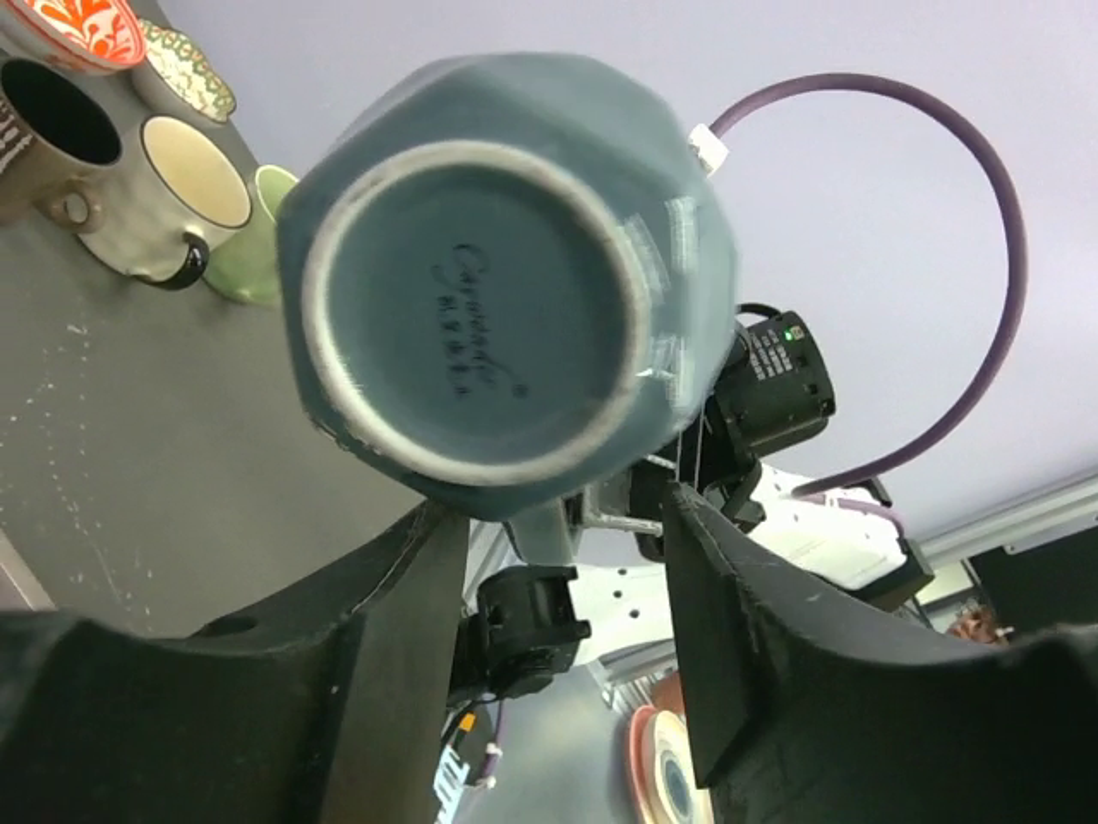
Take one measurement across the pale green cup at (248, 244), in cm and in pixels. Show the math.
True span ≈ 10.6 cm
Edge pixels: (241, 300), (258, 169)
Span in pixels = √((258 - 241)² + (300 - 169)²) = 132 px
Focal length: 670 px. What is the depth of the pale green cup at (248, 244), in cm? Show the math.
Distance = focal length × true span / span in pixels = 670 × 10.6 / 132 = 53.8 cm
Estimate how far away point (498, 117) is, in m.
0.079
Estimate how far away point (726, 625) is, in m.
0.085
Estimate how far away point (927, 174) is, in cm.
65.6
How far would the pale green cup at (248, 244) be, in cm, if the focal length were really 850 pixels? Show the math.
Distance = focal length × true span / span in pixels = 850 × 10.6 / 132 = 68.3 cm
